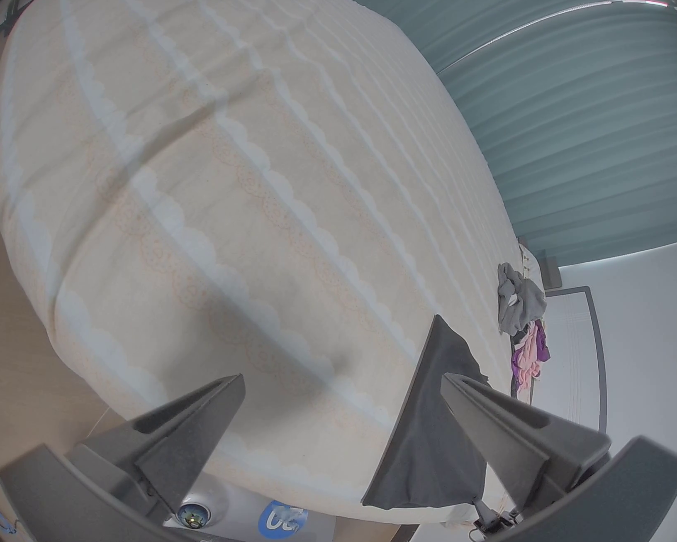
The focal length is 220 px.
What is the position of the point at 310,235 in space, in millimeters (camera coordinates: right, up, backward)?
(-22, 27, -163)

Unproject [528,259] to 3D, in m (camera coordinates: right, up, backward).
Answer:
(1.188, 0.081, -1.066)

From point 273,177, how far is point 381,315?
15.0 cm

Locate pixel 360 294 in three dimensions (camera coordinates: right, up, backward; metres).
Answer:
(0.019, -0.020, -0.184)

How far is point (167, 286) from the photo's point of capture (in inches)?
3.86

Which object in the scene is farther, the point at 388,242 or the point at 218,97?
the point at 388,242

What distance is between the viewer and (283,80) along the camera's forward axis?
17.2 centimetres

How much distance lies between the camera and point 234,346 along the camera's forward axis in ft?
0.377

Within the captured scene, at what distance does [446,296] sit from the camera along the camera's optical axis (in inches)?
11.35

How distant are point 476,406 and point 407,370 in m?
0.158

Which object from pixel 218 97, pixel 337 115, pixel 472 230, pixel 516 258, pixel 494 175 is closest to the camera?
pixel 218 97

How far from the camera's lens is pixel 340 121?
0.214m

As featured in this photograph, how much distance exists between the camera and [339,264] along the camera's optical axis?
175 millimetres

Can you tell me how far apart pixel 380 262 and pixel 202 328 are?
161mm

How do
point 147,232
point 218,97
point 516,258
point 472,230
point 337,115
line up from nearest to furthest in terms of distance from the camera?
point 147,232, point 218,97, point 337,115, point 472,230, point 516,258

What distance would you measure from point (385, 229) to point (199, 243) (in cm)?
17.4

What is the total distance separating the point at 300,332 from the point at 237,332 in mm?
43

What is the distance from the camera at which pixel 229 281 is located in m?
0.121

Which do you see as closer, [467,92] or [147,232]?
[147,232]

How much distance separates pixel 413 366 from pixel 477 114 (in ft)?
5.201

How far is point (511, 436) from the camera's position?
1.64 inches

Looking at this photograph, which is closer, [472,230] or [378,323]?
[378,323]

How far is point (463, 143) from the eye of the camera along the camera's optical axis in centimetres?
64.5
